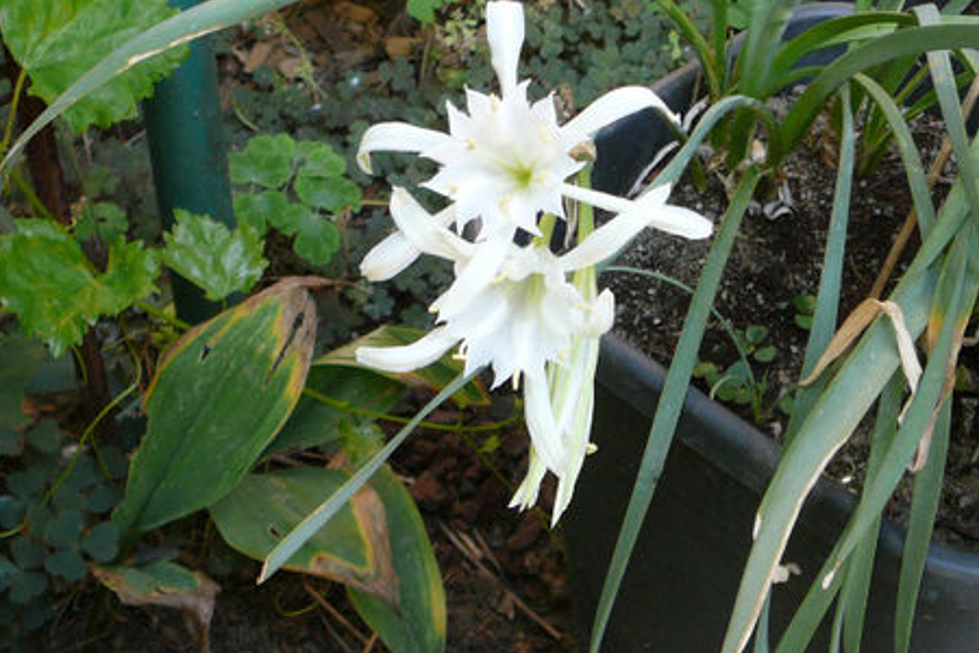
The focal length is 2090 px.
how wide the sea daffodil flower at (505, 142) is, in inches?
About 4.1 inches.

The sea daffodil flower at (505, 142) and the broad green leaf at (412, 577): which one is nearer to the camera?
The sea daffodil flower.

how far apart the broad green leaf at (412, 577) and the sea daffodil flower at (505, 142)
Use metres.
About 0.393 metres.

